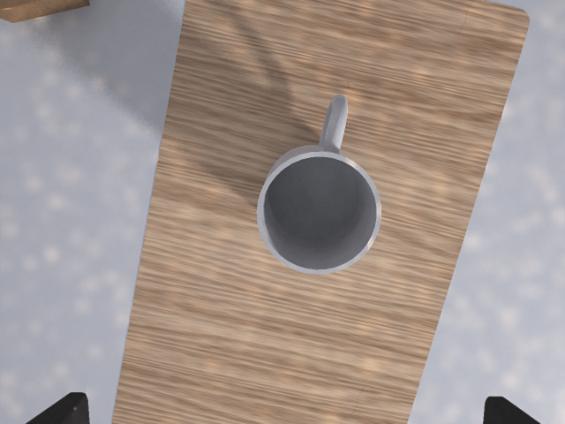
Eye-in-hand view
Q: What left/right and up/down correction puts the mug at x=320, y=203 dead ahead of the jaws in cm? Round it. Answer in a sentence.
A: It needs 3cm right and 1cm up.
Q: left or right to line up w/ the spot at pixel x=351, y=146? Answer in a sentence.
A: The answer is right.
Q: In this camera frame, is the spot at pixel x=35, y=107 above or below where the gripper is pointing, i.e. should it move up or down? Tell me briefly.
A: Up.
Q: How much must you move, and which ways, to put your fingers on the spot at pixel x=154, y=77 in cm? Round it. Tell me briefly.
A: Approximately 10cm left, 11cm up and 27cm forward.
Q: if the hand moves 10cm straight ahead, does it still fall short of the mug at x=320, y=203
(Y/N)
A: Y
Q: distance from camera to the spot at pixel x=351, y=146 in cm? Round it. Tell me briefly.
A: Roughly 37cm.
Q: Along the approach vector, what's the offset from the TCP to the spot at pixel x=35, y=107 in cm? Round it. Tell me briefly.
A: Roughly 27cm ahead of the tips.
